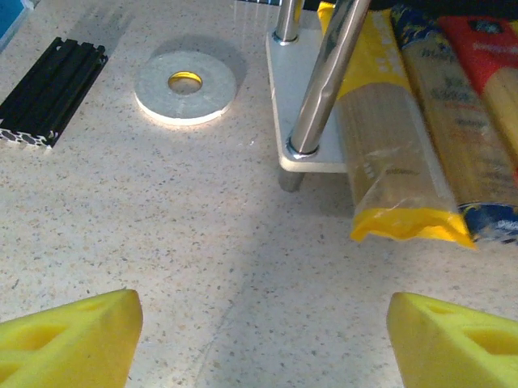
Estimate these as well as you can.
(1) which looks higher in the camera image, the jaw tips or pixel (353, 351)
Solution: The jaw tips.
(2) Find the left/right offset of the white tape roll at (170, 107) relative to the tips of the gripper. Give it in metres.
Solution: Left 0.108 metres.
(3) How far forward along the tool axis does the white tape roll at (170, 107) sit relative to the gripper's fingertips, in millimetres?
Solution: 296 millimetres.
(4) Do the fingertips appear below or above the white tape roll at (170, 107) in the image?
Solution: Below.
